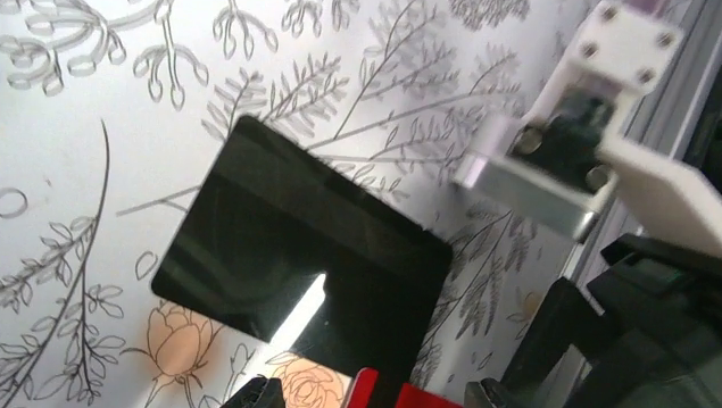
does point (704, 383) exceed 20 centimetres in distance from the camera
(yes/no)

no

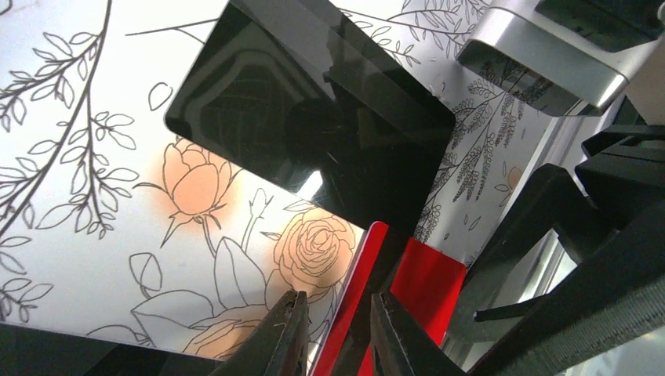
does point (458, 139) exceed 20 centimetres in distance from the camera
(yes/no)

no

